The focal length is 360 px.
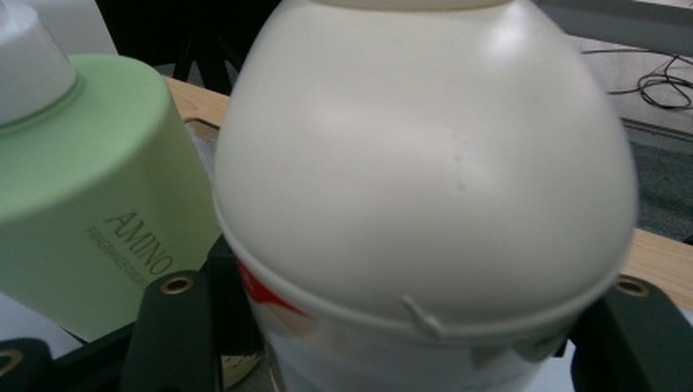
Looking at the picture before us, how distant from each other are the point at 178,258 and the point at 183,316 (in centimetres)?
6.8

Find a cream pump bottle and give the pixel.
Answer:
(425, 188)

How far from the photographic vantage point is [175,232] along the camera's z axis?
4.75 inches

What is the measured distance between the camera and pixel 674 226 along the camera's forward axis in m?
1.064

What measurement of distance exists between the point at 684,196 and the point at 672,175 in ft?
0.309

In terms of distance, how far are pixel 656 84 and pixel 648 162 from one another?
51.3cm

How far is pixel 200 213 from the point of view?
131mm

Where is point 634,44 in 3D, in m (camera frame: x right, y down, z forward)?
(1.001, -0.522, 1.222)

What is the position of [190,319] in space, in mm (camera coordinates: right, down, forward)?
(-28, 22, 63)

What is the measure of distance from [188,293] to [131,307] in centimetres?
7.3

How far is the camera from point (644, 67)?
1.563 metres

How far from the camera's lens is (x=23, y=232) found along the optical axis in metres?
0.092

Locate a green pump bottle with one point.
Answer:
(90, 188)

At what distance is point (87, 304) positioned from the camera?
11.8 cm

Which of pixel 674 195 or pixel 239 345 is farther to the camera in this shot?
pixel 674 195

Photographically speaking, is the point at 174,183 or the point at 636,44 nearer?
the point at 174,183

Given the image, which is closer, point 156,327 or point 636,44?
point 156,327

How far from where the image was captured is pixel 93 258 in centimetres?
10.5

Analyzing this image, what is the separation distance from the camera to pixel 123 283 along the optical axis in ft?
0.380
